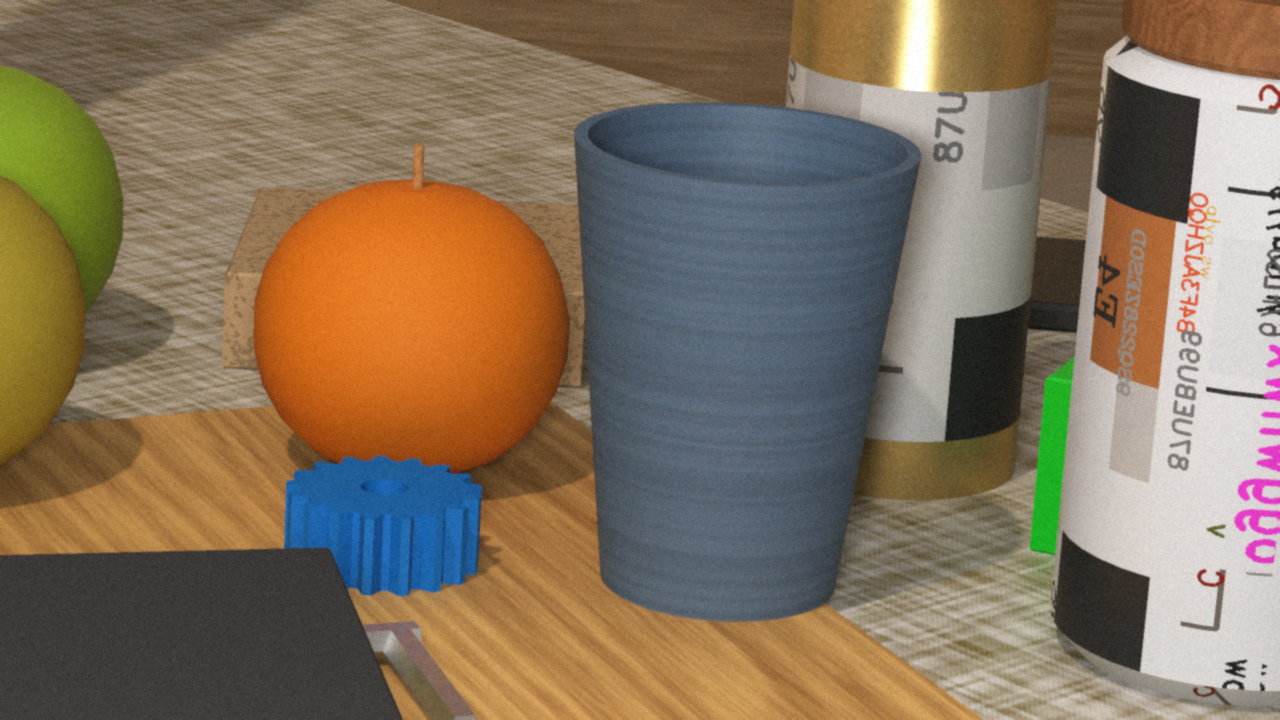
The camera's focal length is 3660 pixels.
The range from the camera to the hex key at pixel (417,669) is 74 cm.
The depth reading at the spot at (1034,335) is 104 cm.
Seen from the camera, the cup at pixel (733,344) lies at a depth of 77 cm.
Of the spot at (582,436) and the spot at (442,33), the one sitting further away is the spot at (442,33).
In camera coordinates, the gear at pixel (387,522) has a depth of 80 cm.
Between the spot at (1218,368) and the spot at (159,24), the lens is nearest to the spot at (1218,368).
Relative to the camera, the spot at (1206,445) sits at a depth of 76 cm.
